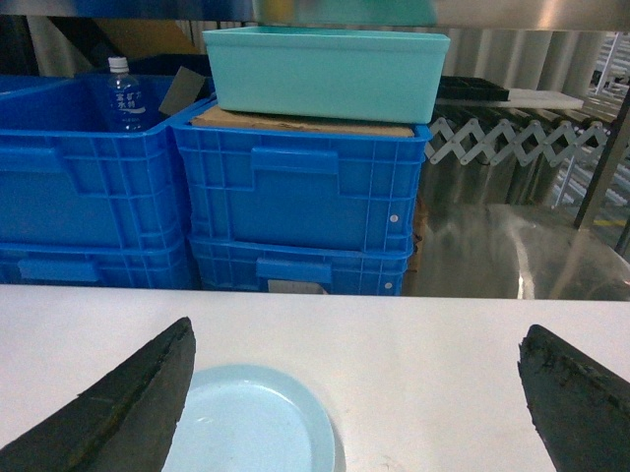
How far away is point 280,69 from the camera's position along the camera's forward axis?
1.681 feet

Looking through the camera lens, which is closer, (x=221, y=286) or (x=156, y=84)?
(x=221, y=286)

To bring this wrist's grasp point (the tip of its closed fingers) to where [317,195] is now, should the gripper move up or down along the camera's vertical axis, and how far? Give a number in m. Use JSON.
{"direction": "up", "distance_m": 0.085}

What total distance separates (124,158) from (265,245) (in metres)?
0.201

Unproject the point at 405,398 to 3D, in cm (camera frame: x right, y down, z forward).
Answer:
(8.3, 15.4, 39.2)

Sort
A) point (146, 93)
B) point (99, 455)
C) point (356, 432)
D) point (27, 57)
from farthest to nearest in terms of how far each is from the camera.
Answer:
point (27, 57) > point (146, 93) > point (356, 432) > point (99, 455)

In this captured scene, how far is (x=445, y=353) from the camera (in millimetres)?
451

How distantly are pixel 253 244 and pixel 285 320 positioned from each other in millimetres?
119

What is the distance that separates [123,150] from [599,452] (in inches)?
19.31

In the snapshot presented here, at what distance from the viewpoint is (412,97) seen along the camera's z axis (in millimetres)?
500

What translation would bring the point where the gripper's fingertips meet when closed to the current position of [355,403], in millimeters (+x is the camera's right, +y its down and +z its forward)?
(24, 133, 282)

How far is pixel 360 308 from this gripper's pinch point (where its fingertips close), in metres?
0.420

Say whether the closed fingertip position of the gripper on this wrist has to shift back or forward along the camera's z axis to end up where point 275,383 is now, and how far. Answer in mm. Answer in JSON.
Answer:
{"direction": "forward", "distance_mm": 288}

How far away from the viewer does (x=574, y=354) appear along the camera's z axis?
0.279 feet

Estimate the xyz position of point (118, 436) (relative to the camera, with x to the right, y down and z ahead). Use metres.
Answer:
(-0.035, 0.033, 0.068)

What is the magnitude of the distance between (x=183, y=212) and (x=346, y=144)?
24.6 cm

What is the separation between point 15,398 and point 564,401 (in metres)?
0.474

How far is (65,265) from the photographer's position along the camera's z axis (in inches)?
20.52

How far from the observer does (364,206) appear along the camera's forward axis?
508mm

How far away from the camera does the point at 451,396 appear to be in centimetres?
39.8

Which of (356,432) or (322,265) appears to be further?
(322,265)

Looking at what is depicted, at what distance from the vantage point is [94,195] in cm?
47.7

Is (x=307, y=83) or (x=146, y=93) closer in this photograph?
(x=307, y=83)

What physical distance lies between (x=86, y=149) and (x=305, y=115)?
0.889 feet

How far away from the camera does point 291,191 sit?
1.653ft

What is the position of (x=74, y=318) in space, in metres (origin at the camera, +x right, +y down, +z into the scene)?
(-0.300, 0.090, 0.478)

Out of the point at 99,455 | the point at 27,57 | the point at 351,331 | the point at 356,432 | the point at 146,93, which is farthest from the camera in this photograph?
the point at 27,57
